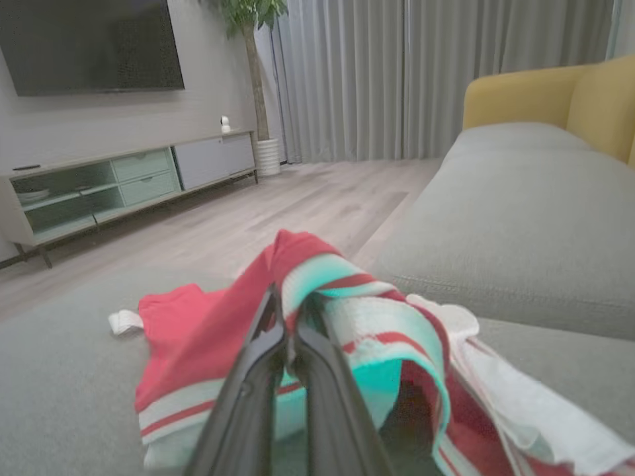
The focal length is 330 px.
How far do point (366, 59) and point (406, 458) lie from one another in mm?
3657

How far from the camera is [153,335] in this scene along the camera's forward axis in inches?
12.27

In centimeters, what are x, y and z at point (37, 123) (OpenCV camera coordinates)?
(-158.6, -65.9, 173.3)

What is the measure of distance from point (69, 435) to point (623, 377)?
1.389ft

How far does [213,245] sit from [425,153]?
2.506m

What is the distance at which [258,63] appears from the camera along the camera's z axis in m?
3.277

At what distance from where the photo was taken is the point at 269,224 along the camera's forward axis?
187.9cm

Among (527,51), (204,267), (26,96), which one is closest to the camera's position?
(204,267)

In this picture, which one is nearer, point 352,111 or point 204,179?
point 204,179

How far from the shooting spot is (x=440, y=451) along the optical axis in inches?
7.09

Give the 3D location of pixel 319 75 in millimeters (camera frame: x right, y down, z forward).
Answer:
(9, -1689, 3552)

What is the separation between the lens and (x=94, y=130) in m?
2.021

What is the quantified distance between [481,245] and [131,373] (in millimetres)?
509

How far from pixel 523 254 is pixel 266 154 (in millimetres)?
2973

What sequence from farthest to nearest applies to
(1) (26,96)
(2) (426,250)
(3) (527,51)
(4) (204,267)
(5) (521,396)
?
(3) (527,51) → (1) (26,96) → (4) (204,267) → (2) (426,250) → (5) (521,396)

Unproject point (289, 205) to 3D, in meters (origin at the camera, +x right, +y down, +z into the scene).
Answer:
(-0.194, -0.216, 2.241)

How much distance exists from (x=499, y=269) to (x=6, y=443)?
576 mm

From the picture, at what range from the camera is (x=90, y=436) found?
218 mm

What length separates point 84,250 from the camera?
178.8 centimetres

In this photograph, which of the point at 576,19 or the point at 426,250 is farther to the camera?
the point at 576,19

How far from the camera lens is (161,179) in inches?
83.64

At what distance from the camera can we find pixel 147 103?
235.5 centimetres
